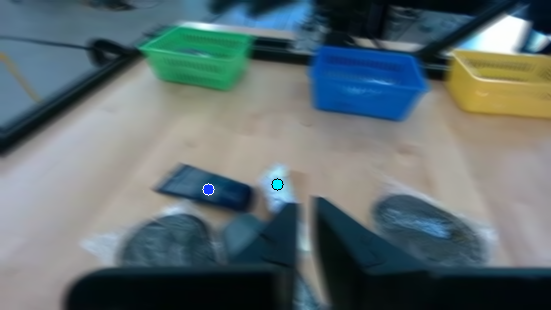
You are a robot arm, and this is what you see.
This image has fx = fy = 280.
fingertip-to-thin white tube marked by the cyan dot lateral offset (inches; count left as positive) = 0.4
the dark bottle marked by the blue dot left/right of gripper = left
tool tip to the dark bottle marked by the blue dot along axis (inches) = 5.5
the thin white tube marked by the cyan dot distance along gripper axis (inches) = 5.7
